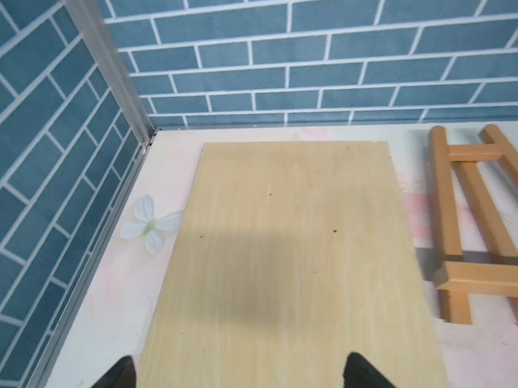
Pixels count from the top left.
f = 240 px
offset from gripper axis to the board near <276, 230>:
Right by 50 mm, down by 78 mm
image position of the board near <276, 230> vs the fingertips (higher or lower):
Higher
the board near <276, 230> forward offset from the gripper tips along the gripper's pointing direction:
229 mm
